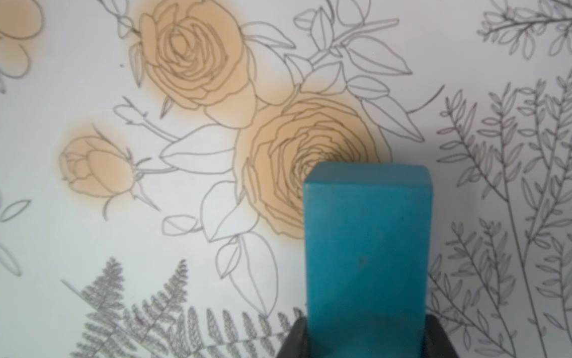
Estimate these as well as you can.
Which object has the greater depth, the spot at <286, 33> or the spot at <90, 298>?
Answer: The spot at <90, 298>.
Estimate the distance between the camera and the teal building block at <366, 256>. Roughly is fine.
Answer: 3 in.
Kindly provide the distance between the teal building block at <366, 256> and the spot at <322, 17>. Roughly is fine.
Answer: 2 in.
